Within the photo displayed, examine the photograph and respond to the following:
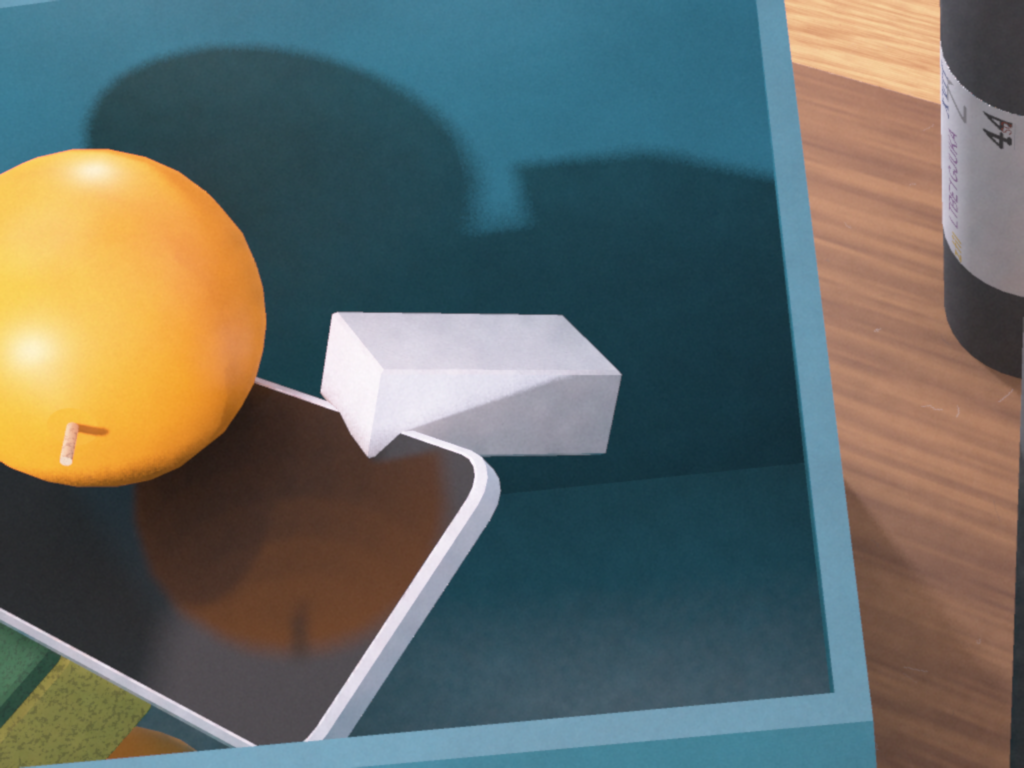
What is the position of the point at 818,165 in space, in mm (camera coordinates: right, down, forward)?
(98, -70, 732)

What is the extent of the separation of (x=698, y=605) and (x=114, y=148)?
21.1 centimetres

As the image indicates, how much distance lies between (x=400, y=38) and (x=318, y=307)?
4.04 inches

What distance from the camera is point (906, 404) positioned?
0.675 meters

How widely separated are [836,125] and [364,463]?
0.309 meters

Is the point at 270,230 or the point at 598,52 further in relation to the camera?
the point at 270,230

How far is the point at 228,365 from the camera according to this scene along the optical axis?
19.01 inches

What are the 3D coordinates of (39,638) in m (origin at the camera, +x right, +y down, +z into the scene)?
(-0.105, 0.057, 0.509)

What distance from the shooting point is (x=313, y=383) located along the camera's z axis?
2.060 feet

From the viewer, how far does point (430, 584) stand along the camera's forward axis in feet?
1.492

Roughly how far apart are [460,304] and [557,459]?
0.078m

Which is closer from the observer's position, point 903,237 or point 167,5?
point 167,5

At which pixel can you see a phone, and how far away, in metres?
(248, 568), 0.483 metres

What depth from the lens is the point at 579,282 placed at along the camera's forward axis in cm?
59.4

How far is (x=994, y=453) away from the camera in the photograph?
0.660 meters

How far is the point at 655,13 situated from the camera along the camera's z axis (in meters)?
0.515

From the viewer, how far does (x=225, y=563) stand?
48.8cm

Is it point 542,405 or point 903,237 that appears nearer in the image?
point 542,405
